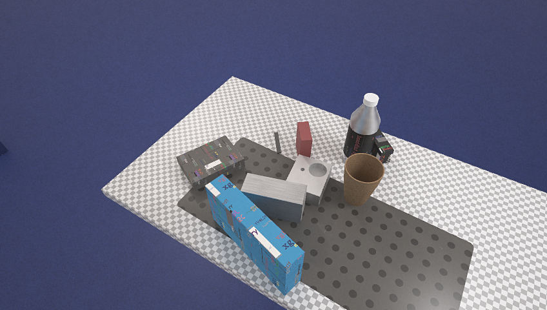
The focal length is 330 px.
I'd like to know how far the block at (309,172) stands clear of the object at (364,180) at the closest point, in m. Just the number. 0.04
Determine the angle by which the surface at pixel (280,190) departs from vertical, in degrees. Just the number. 90
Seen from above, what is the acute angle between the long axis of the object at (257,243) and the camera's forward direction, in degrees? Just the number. 43
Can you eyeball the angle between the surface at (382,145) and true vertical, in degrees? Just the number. 89
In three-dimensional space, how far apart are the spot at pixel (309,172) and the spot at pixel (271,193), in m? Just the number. 0.14
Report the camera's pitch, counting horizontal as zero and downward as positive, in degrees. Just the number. 48
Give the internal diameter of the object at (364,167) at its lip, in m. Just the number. 0.08
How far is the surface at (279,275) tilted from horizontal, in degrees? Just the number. 90
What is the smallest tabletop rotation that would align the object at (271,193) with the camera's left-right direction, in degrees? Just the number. 14
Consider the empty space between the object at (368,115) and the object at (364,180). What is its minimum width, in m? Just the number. 0.05
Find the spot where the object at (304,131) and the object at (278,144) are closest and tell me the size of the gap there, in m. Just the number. 0.04
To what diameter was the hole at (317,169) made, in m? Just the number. 0.04
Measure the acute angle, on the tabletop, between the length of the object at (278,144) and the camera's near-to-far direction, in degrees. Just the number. 6
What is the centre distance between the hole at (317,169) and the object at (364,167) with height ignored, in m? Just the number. 0.10
